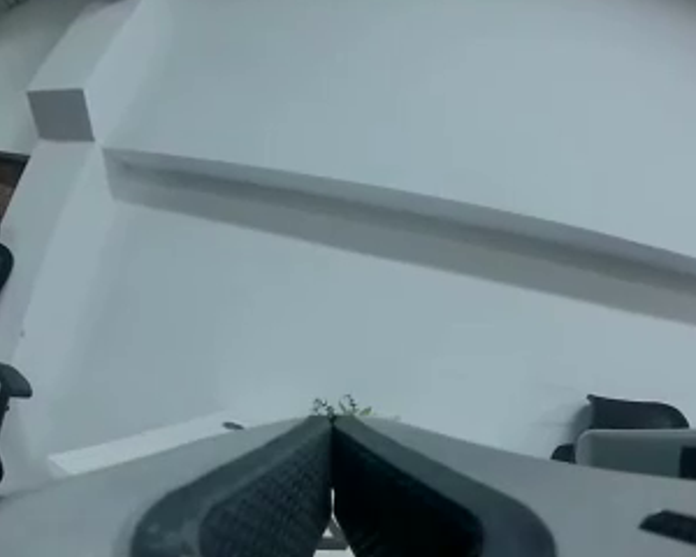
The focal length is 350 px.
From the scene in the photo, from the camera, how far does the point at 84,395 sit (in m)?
1.029

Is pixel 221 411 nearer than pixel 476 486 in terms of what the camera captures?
No

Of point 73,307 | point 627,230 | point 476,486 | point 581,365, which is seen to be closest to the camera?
point 476,486

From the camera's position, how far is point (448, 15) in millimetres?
1024

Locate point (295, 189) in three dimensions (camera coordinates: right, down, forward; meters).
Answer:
(-0.163, -0.280, 1.060)

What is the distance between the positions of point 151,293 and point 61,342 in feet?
1.378

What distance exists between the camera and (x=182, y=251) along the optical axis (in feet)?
3.615

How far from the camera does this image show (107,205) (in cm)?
115.0

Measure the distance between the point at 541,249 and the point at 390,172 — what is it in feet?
1.700

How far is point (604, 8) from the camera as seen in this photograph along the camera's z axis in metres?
0.985

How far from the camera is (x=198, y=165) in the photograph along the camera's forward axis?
1.048 meters

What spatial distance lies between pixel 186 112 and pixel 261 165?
38.4 centimetres

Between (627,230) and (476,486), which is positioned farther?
(627,230)

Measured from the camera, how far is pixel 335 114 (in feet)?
3.179

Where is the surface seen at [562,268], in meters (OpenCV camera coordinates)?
(0.647, -0.023, 0.971)

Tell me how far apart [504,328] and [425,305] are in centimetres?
23.6

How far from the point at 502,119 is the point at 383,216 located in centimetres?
45.8

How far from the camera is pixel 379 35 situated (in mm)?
1026

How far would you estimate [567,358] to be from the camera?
0.922 metres

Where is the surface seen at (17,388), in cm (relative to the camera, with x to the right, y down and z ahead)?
(-91.5, 33.2, 73.2)

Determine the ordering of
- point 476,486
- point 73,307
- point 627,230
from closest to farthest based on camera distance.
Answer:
point 476,486, point 627,230, point 73,307

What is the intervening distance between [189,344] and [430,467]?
1.099 m

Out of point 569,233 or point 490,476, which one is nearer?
point 490,476
